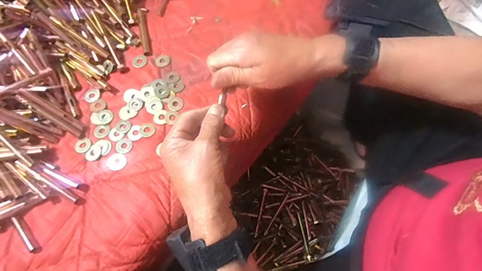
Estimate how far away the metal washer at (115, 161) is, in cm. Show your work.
Endpoints: (106, 161), (127, 161)
True size ≈ 2.8 cm
Apparent size = 127 - 106 = 21 px
Focal length ≈ 290 px
Distance from the camera = focal length · true size / apparent size = 290 · 2.8 / 21 = 38.7 cm
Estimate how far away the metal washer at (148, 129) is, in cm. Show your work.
Endpoints: (139, 130), (155, 130)
True size ≈ 2.2 cm
Apparent size = 155 - 139 = 16 px
Distance from the camera = focal length · true size / apparent size = 290 · 2.2 / 16 = 39.9 cm
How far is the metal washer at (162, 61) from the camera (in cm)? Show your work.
Endpoints: (154, 61), (170, 61)
True size ≈ 2.5 cm
Apparent size = 170 - 154 = 16 px
Distance from the camera = focal length · true size / apparent size = 290 · 2.5 / 16 = 45.3 cm
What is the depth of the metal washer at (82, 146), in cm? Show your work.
Endpoints: (89, 139), (76, 151)
True size ≈ 2.4 cm
Apparent size = √((89 - 76)² + (151 - 139)²) = 18 px
Distance from the camera = focal length · true size / apparent size = 290 · 2.4 / 18 = 38.7 cm
